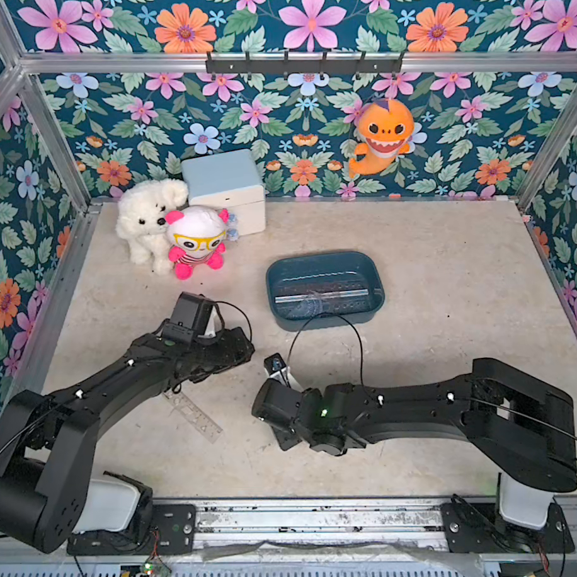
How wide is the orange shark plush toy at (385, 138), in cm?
11.2
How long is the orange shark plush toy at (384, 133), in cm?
17.5
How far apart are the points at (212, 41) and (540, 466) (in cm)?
87.9
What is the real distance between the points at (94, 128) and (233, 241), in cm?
42.5
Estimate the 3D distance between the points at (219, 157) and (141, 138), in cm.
19.3
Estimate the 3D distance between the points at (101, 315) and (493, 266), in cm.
91.5
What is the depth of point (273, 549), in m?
0.74
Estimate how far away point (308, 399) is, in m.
0.68
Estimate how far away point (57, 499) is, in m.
0.42
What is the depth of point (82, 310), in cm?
102.4
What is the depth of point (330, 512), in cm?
77.8
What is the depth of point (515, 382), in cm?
49.2
